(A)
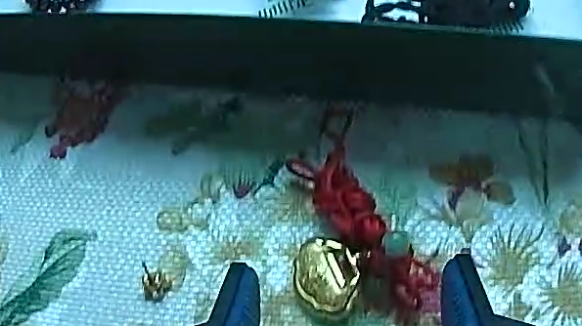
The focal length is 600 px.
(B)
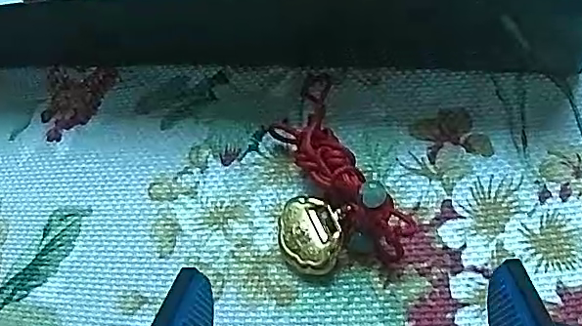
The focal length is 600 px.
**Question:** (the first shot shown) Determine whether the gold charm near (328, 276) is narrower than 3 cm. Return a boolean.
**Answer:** True

